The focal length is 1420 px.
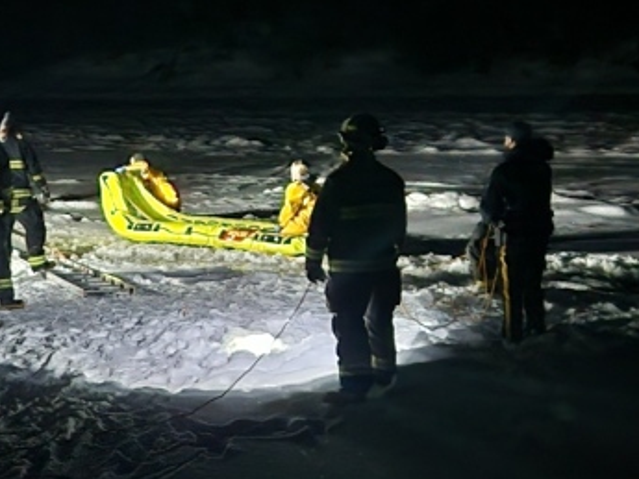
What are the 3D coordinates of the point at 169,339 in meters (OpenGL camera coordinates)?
(-1.05, -0.70, -9.86)

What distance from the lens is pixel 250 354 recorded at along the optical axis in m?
9.46

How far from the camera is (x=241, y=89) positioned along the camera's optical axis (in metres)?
46.6

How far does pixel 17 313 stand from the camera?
10841mm

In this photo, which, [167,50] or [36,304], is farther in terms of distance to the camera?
[167,50]

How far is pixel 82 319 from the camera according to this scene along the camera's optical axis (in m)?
10.6

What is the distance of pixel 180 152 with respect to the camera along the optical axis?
27451mm

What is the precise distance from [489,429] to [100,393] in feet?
7.77

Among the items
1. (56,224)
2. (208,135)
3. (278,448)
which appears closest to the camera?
(278,448)

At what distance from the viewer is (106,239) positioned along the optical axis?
627 inches

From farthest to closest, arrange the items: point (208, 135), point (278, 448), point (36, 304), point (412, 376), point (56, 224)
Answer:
point (208, 135), point (56, 224), point (36, 304), point (412, 376), point (278, 448)

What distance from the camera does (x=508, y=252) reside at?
9547 mm

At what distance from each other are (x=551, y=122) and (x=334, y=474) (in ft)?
89.9

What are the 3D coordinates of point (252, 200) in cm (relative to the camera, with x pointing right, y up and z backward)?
(-92, 54, -1957)

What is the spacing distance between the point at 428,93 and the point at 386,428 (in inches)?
1523

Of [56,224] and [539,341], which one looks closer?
[539,341]

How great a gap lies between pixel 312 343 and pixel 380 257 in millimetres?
1867

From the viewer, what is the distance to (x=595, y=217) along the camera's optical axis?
17.2m

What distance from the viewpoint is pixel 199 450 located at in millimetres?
7172

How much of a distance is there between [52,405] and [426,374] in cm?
228

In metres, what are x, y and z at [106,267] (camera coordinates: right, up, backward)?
(-2.08, -0.27, -13.76)

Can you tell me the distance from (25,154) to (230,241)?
7.91 feet

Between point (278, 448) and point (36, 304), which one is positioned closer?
point (278, 448)
